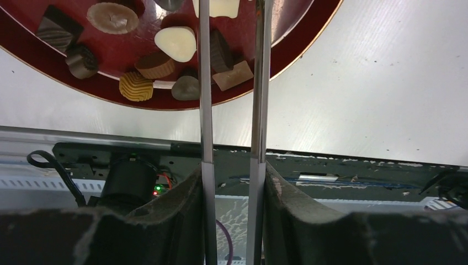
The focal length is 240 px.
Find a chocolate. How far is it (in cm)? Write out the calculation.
Location: (59, 31)
Edge pixels: (49, 44), (67, 15)
Span in the image = sqrt((67 - 49)^2 + (44 - 15)^2) = 34 px
Physical span: about 2.8 cm
Depth = focal length * physical span / span in the image = 240 * 2.8 / 34 = 19.8 cm
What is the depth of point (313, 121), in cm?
31.0
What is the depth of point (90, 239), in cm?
3.2
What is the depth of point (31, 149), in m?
0.309
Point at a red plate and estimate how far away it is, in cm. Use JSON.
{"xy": [301, 20], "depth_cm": 21.0}
